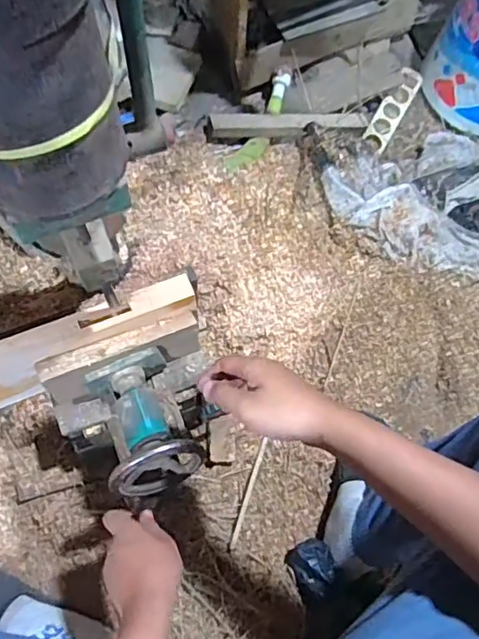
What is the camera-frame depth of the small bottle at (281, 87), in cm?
117.5
